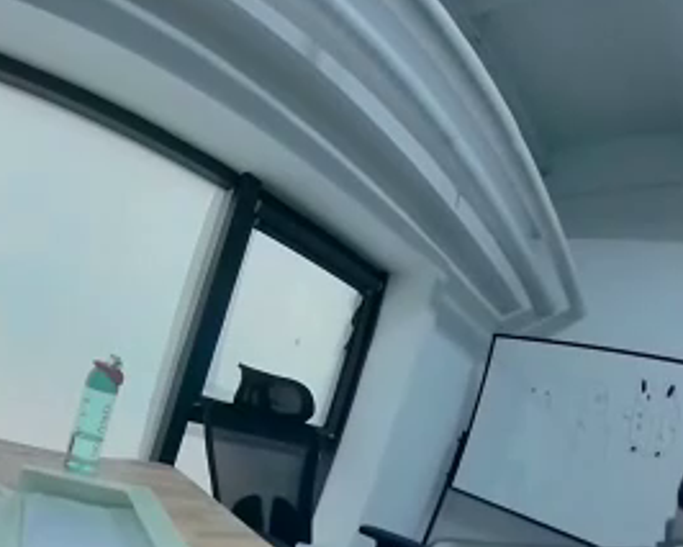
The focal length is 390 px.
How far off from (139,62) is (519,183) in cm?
127.4

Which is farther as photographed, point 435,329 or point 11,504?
point 435,329

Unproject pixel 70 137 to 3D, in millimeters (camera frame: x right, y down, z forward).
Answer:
(-802, -493, 1049)

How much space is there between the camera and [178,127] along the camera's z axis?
122.3 centimetres

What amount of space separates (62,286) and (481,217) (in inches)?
64.85

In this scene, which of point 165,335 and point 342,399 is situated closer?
point 165,335

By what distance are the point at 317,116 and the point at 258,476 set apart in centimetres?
121.0

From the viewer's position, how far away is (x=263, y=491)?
1.07m

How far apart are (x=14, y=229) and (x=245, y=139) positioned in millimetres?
772

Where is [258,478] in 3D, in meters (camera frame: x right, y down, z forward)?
(-0.225, 0.629, 1.072)

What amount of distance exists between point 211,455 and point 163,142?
1.04m

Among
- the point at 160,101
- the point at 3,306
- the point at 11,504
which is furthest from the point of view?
the point at 160,101

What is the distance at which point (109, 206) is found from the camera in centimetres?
112.8

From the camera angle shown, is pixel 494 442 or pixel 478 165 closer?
pixel 478 165

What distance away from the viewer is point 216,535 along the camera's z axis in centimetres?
58.8

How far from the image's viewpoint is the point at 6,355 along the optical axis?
2.699 ft

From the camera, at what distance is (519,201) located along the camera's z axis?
1.62 m

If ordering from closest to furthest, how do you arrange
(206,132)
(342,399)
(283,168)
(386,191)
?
(206,132), (283,168), (386,191), (342,399)

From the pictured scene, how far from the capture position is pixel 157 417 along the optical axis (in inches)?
45.82

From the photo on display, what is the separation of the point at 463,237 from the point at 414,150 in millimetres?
631

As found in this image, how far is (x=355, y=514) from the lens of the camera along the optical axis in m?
1.56

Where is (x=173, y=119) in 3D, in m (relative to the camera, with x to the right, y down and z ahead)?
(-0.495, -0.521, 1.182)

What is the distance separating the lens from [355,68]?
117.5 cm
